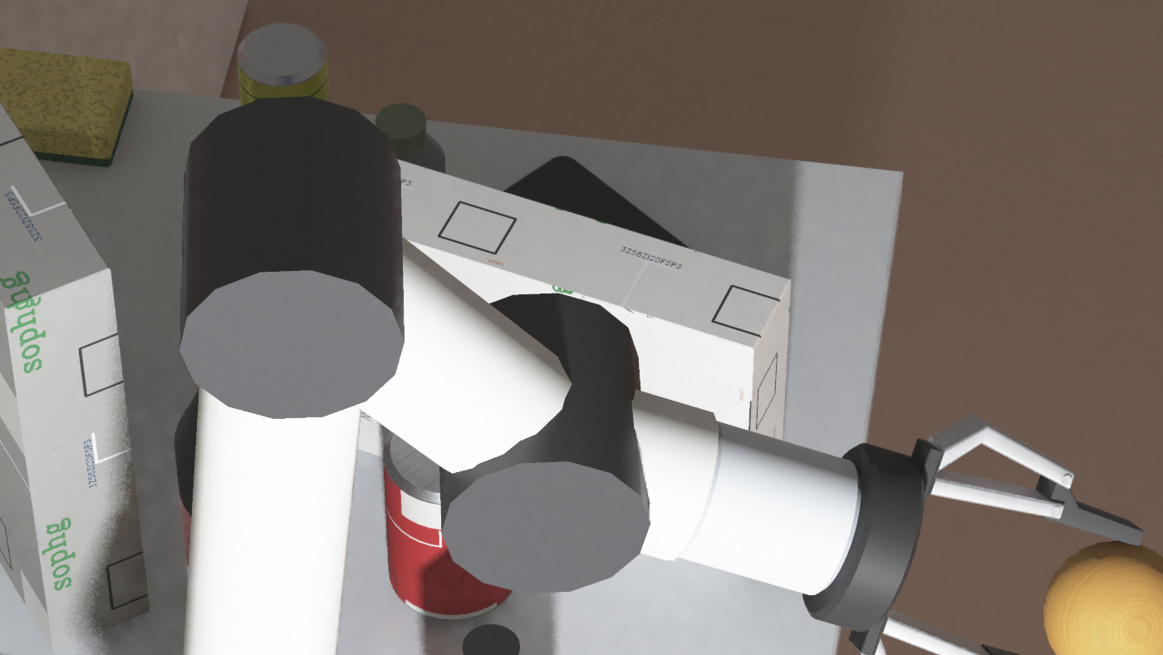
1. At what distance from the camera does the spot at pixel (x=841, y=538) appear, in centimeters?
191cm
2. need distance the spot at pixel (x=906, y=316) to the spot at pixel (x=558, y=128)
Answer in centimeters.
37cm
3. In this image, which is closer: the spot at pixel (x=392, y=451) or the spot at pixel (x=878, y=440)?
the spot at pixel (x=392, y=451)
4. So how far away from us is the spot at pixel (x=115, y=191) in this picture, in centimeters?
267cm
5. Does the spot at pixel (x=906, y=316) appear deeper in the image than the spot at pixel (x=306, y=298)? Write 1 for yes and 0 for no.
1
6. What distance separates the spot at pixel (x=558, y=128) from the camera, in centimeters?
381cm
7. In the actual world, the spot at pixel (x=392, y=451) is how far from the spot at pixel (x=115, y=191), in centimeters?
37cm
